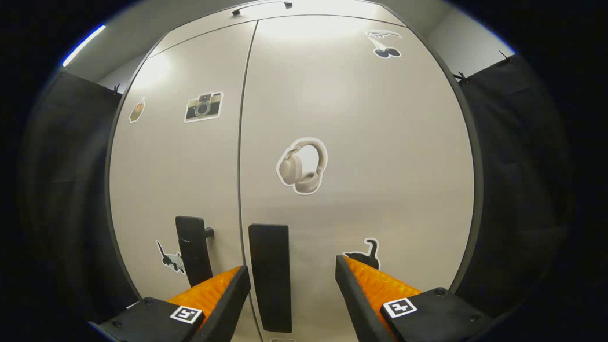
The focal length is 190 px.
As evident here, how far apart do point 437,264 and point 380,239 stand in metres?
0.10

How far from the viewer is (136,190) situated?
0.581 ft

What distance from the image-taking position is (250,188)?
0.561ft

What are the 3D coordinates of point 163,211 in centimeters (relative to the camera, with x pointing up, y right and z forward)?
(-5.3, -17.1, 17.3)

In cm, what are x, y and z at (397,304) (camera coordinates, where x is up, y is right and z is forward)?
(-7.1, 4.8, 5.9)

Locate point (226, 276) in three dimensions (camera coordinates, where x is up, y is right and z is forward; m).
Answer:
(-0.087, -0.056, 0.107)

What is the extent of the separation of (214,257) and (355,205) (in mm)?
163

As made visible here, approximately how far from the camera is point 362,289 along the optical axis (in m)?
0.09

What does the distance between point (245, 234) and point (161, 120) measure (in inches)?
7.86

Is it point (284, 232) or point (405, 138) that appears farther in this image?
point (405, 138)

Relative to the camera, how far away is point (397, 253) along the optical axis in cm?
15.5

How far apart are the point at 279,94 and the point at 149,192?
0.21 m

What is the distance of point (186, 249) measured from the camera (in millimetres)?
132

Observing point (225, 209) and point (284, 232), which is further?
point (225, 209)

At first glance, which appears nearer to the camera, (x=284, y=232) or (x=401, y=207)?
(x=284, y=232)

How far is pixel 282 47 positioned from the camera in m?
0.19

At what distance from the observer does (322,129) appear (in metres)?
0.17

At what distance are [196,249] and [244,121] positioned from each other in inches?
5.89

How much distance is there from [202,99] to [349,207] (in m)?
0.21

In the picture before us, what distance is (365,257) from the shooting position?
15.7 centimetres

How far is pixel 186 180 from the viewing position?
176 mm
